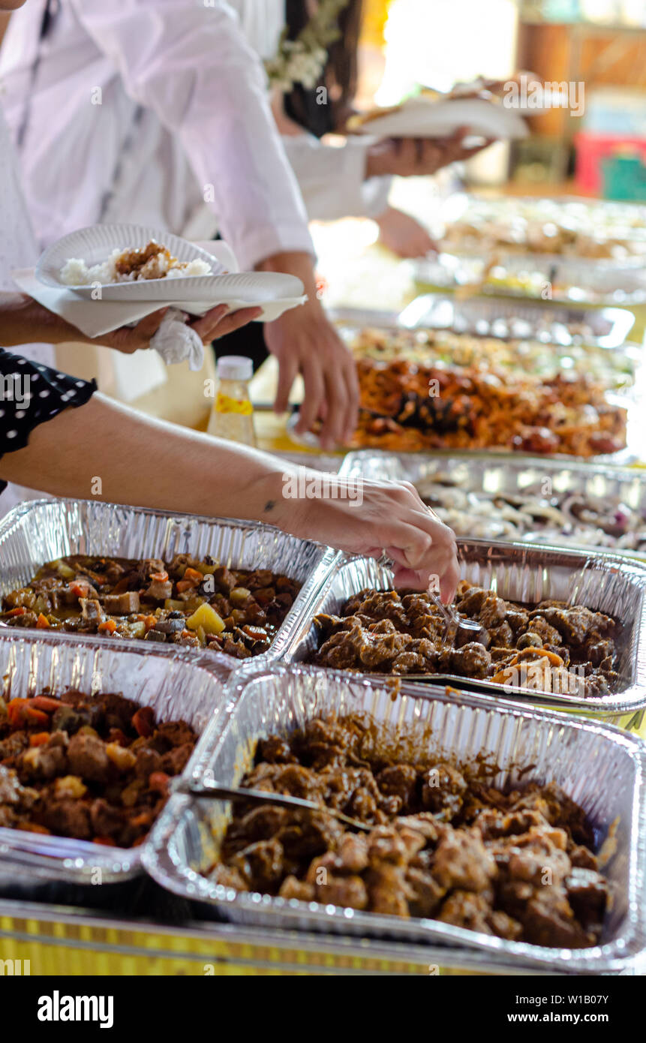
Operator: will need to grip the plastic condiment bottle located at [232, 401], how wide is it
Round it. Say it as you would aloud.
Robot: Five centimetres.
